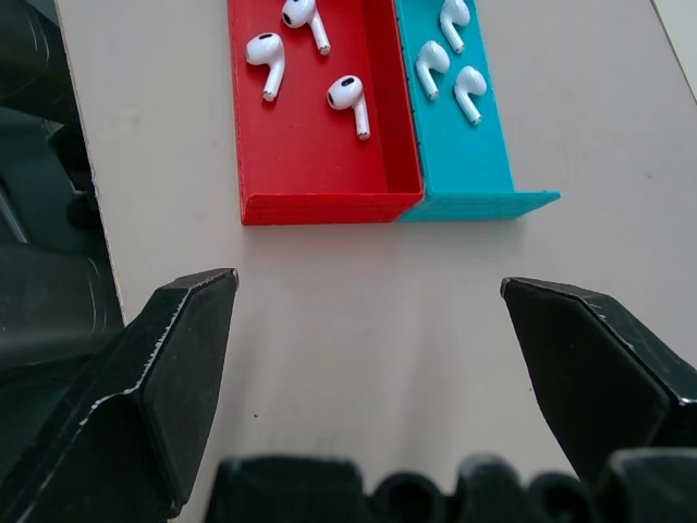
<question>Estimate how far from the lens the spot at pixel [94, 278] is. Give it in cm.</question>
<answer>The spot at pixel [94, 278] sits about 36.5 centimetres away.</answer>
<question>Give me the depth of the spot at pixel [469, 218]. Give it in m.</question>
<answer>Roughly 0.215 metres from the viewpoint.</answer>
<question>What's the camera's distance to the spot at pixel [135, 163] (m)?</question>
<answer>Estimated at 0.183 metres.</answer>
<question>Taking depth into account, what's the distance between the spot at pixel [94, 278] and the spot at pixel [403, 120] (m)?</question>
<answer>Estimated: 0.303 metres.</answer>
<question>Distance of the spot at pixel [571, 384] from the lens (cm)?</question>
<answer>Depth: 7.6 centimetres.</answer>
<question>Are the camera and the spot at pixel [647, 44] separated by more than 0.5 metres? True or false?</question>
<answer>False</answer>
